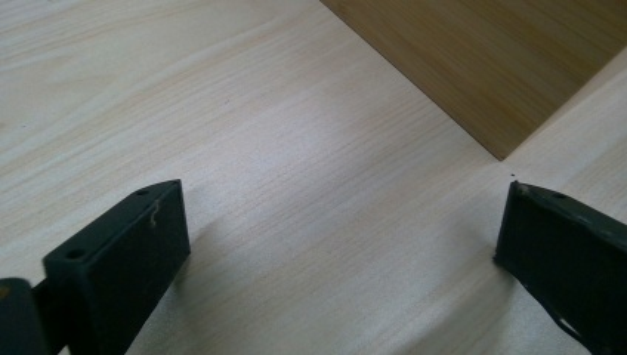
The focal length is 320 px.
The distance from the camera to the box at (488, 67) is 4 inches.
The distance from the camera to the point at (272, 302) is 3 inches.
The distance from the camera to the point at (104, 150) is 4 inches.
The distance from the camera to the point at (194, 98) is 5 inches.
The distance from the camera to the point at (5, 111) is 5 inches.
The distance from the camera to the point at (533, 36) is 3 inches.
